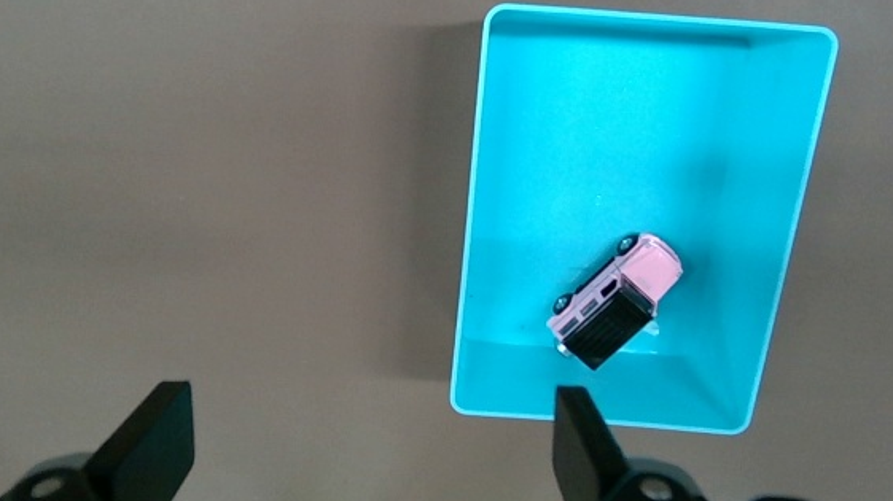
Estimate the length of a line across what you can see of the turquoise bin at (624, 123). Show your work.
Physical span ≈ 25.1 cm
Edge pixels: (468, 204), (793, 234)
Span in pixels = √((793 − 468)² + (234 − 204)²) = 326 px
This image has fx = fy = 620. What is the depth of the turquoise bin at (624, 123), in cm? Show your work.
Distance = focal length × physical span / span in pixels = 620 × 25.1 / 326 = 47.7 cm
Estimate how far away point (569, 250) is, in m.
0.555
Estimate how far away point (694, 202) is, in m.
0.538
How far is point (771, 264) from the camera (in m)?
0.464
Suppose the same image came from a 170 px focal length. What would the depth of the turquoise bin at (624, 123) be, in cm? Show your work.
Distance = focal length × physical span / span in pixels = 170 × 25.1 / 326 = 13.1 cm
